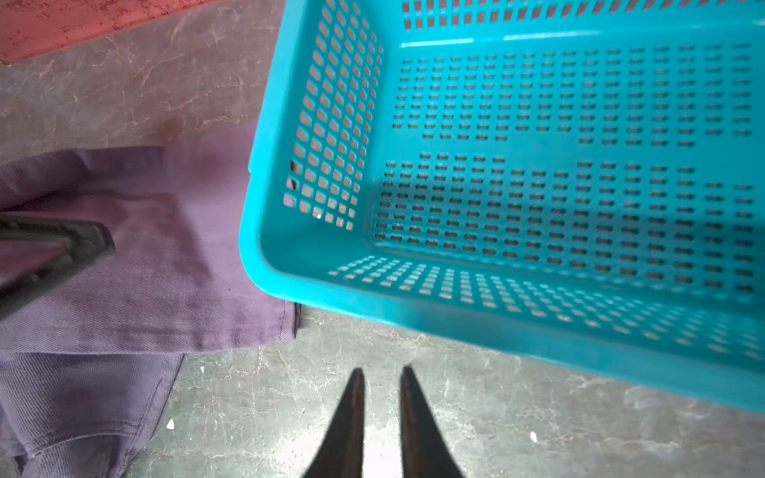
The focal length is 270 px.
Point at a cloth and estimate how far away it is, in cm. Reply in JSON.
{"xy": [94, 345], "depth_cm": 21.6}
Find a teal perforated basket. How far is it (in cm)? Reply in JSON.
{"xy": [508, 161], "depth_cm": 21.8}
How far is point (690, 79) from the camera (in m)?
0.196
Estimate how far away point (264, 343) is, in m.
0.252
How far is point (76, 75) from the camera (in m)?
0.422
